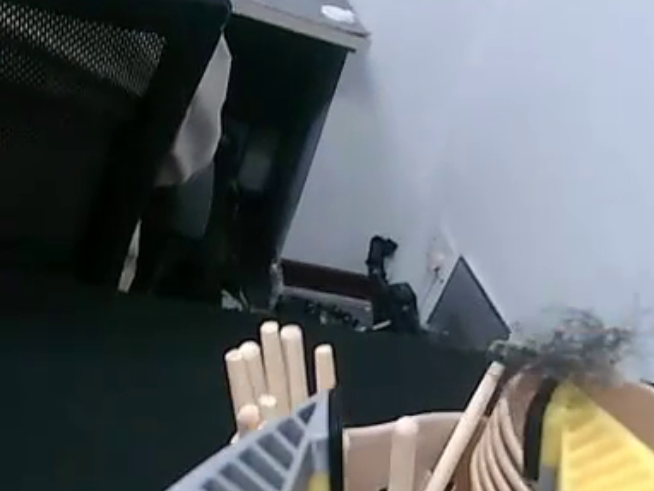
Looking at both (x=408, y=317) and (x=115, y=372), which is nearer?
(x=115, y=372)

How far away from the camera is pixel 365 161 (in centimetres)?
196.9

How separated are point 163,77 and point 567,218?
92.4 cm

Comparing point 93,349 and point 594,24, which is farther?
point 594,24

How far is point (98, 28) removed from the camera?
518 mm

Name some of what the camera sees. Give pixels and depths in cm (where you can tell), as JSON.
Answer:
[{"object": "black desk", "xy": [9, 380], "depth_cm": 41.9}, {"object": "white wall", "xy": [625, 74], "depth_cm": 123.9}, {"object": "dark mesh chair", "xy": [9, 74]}]

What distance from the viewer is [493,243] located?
5.049ft

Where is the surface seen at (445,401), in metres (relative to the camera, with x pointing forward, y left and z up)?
(0.515, -0.080, -0.105)

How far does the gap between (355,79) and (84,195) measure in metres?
1.337

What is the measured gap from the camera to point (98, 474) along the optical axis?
38.3 centimetres

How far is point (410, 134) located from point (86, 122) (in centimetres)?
141.7

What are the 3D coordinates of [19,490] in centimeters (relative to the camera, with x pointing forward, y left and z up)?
(36.3, 13.9, -11.1)

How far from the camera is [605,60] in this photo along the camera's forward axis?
130.1 centimetres

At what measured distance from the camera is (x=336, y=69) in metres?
1.778

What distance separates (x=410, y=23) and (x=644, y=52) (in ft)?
2.397

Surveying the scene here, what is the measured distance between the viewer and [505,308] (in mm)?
1441

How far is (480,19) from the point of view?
1.806 meters

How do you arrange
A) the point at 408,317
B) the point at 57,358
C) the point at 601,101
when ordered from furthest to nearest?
the point at 408,317, the point at 601,101, the point at 57,358
